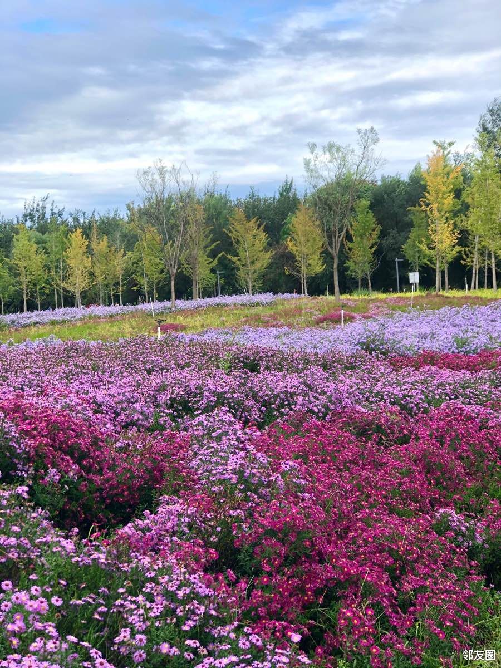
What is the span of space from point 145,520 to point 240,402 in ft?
11.2

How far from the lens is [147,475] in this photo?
445 centimetres

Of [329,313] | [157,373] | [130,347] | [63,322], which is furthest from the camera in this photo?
[63,322]

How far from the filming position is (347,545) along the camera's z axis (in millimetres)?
3559

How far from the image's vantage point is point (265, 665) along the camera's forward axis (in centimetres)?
234

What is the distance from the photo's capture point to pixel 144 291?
52250 mm

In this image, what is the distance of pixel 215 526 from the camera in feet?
11.8

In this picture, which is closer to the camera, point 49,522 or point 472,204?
point 49,522

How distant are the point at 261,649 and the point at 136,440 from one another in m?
2.68

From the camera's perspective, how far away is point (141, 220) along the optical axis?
36.2 m

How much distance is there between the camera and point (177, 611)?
2.46 metres

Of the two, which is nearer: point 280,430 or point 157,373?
point 280,430

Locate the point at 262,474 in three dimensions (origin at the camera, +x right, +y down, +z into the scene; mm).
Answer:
(91, 1061, 4176)

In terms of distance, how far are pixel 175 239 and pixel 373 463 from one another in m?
28.5

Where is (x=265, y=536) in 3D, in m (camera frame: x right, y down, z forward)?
(0.09, 1.24, 3.38)

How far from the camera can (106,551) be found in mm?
2879

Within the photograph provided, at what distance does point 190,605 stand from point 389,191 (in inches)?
1954

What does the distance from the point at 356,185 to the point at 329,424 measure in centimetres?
2484

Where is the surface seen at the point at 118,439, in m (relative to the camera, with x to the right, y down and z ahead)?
(-1.23, 0.99, 5.15)

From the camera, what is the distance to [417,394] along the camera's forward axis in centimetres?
713

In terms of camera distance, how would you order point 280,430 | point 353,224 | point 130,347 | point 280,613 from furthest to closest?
point 353,224 > point 130,347 > point 280,430 > point 280,613

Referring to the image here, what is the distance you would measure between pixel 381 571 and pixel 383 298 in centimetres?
2444

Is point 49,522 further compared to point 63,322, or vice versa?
point 63,322
